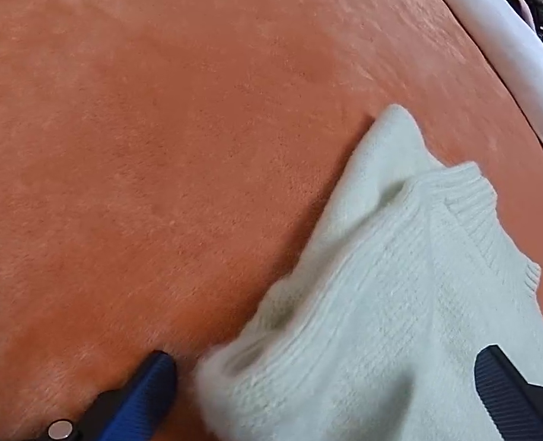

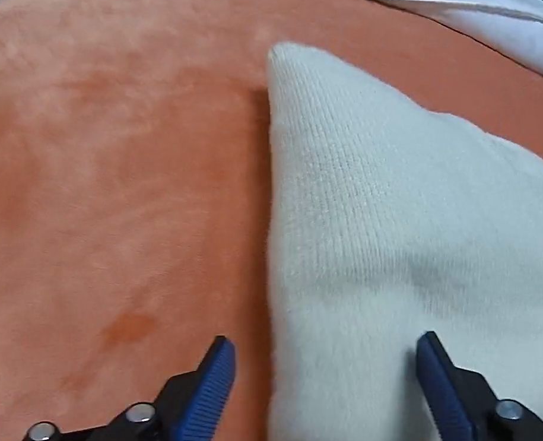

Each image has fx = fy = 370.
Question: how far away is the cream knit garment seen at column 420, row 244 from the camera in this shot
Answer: Depth: 148 millimetres.

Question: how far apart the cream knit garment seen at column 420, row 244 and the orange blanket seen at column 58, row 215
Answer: roughly 195 millimetres

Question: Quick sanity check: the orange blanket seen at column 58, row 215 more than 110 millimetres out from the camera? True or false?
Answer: true

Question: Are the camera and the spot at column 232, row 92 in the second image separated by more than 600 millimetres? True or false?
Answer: false

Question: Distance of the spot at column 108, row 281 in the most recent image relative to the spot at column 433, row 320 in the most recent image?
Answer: About 157 millimetres apart.

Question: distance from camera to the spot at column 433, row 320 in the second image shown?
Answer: It's 141 millimetres away.

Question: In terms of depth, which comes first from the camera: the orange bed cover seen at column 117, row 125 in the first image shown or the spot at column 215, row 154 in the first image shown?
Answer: The orange bed cover seen at column 117, row 125 in the first image shown, I think.

